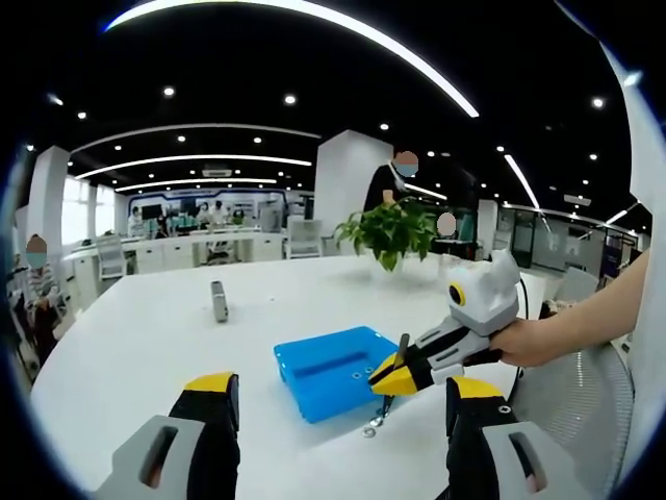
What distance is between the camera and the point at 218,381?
0.083 meters

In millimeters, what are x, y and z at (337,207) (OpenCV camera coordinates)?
(-119, -965, 3219)

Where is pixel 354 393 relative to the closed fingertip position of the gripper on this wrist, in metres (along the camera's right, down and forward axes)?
(0.007, 0.087, 0.120)

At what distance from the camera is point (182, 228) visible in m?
4.087

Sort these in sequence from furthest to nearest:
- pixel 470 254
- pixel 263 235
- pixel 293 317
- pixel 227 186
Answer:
pixel 227 186 > pixel 263 235 > pixel 470 254 > pixel 293 317

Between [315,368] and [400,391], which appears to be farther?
[315,368]

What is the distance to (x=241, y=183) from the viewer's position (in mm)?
4776

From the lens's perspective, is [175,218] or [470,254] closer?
[470,254]

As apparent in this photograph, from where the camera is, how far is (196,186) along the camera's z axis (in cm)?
436.0

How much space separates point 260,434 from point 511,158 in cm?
389.9

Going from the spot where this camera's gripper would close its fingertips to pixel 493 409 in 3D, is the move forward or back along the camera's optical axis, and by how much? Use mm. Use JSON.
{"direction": "back", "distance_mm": 54}

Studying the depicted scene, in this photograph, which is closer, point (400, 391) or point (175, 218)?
point (400, 391)

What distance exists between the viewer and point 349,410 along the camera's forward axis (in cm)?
24.2

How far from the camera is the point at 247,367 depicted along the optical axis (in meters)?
0.306

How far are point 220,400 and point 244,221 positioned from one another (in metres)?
5.535

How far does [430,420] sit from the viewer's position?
21.9 cm

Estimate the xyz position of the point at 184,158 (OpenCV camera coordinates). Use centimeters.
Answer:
(-350.6, -246.3, 335.4)

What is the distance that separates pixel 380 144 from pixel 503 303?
365.9 cm

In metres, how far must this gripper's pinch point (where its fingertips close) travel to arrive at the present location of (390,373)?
0.116

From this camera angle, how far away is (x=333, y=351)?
13.40 inches

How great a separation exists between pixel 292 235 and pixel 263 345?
105.60 inches

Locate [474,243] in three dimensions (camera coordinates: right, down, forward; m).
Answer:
(1.200, -0.267, 1.794)

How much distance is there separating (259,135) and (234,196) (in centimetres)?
181.6

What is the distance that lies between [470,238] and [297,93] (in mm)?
2742

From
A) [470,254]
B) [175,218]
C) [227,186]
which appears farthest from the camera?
[227,186]

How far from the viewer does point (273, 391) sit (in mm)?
265

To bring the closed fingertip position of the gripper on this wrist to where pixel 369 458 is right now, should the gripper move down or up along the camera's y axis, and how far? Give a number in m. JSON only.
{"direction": "down", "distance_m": 0.138}
